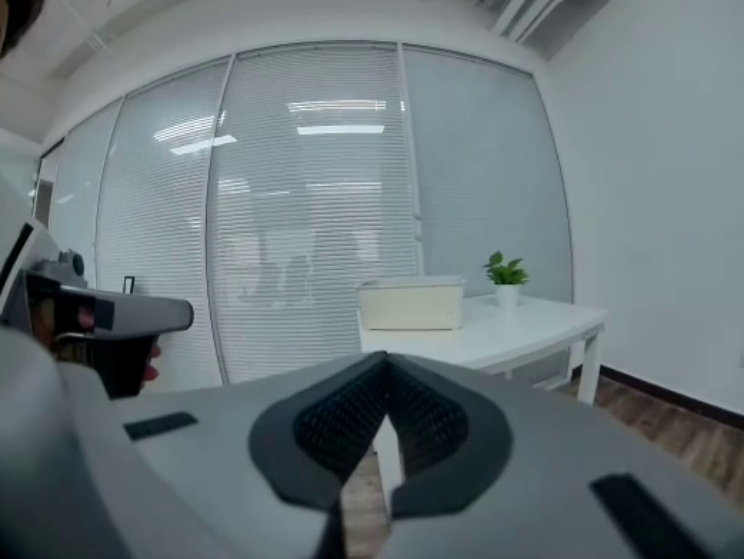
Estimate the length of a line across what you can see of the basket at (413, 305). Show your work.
Physical span ≈ 32.1 cm
Edge pixels: (359, 303), (463, 303)
Apparent span = 463 − 359 = 104 px
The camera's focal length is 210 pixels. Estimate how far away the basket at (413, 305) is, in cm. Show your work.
Depth = focal length × physical span ÷ apparent span = 210 × 32.1 ÷ 104 = 64.8 cm
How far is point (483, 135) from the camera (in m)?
1.15
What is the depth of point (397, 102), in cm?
107.7
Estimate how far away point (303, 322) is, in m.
0.95
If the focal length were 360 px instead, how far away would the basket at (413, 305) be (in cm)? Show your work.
Depth = focal length × physical span ÷ apparent span = 360 × 32.1 ÷ 104 = 111.1 cm
